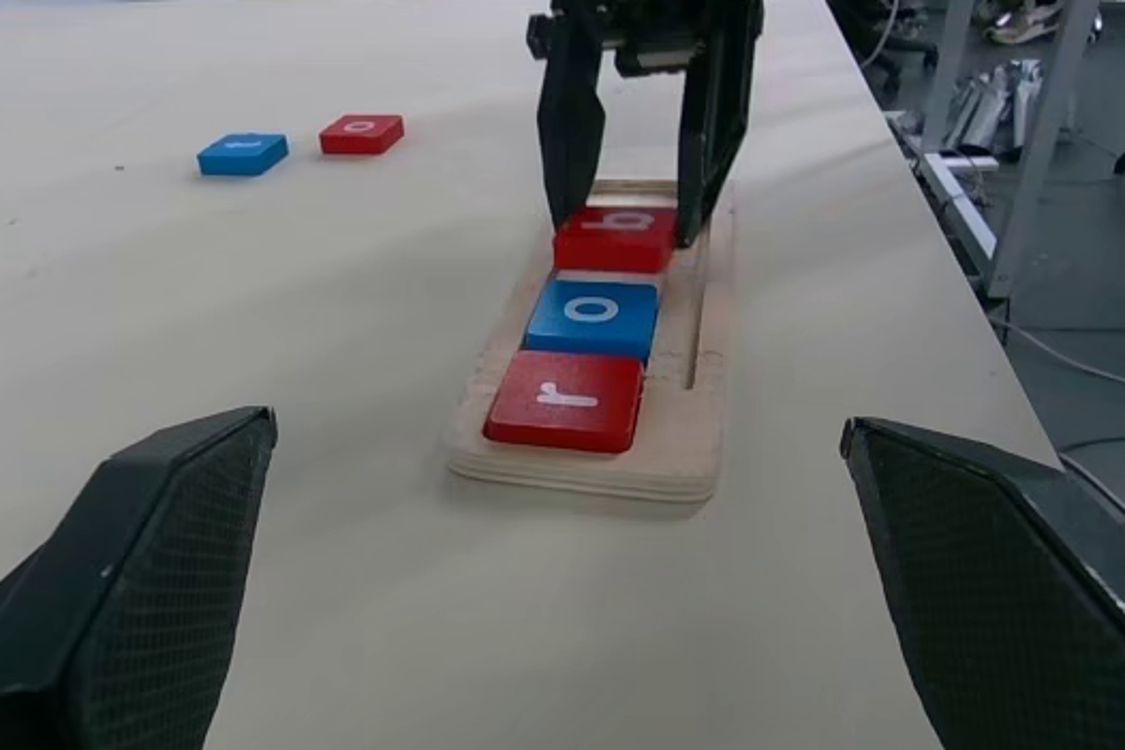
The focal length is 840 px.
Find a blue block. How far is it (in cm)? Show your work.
Position in the image: (608, 319)
Opposite edges: (536, 311), (653, 324)
Apparent size = sqrt((653 - 536)^2 + (324 - 311)^2) = 118 px
Physical size: about 2.9 cm
Depth = focal length * physical size / apparent size = 840 * 2.9 / 118 = 20.6 cm
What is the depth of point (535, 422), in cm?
17.3
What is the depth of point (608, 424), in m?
0.171
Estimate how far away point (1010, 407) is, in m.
0.183
